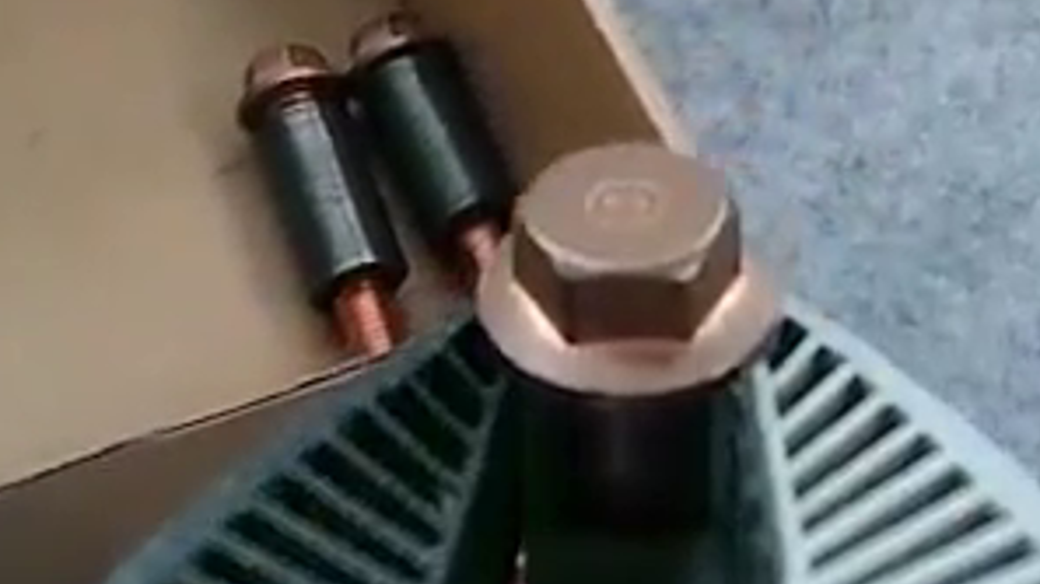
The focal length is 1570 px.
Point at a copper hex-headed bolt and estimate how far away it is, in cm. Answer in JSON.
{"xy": [299, 120], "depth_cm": 27.1}
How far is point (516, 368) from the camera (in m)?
0.112
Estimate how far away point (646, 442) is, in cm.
11.1
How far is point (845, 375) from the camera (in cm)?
10.8
